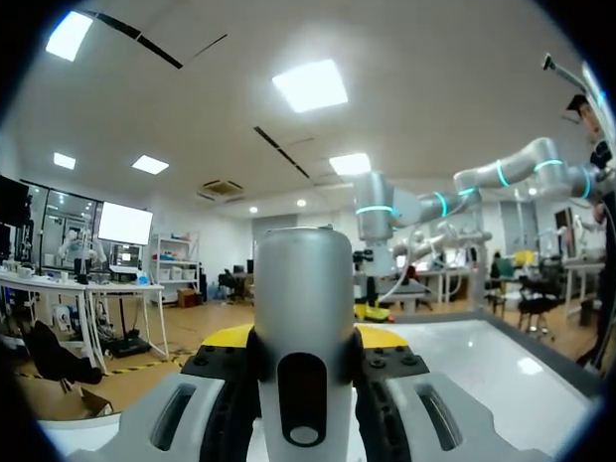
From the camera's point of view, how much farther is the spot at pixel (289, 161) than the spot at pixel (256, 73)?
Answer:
Close to 1.74 metres.
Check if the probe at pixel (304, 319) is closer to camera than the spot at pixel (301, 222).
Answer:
Yes.
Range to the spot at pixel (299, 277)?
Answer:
About 0.08 metres.
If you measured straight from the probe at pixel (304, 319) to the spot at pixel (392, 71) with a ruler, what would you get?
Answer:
I get 2.20 metres.
